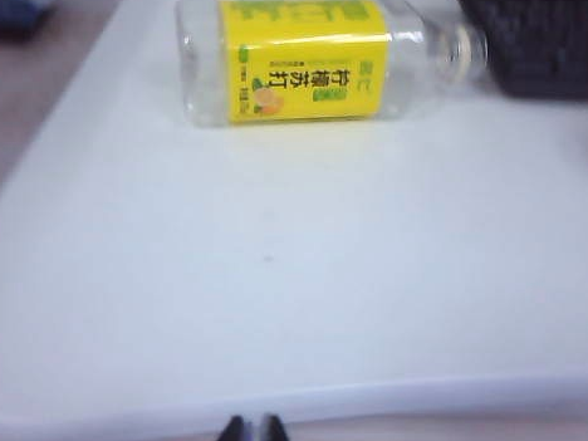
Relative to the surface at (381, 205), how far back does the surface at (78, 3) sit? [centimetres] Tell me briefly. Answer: 30.0 cm.
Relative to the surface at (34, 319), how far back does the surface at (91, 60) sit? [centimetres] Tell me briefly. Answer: 16.0 cm.
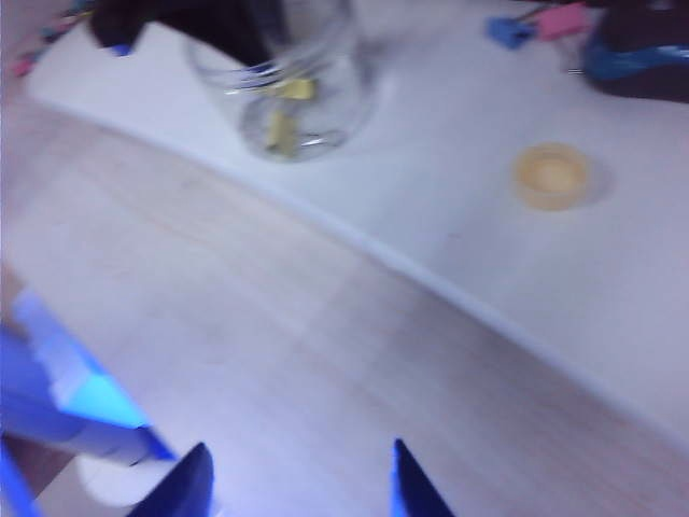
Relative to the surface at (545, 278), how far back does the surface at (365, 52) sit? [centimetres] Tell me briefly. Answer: 12.2 cm.
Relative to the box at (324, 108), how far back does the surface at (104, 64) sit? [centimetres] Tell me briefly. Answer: 12.3 cm.
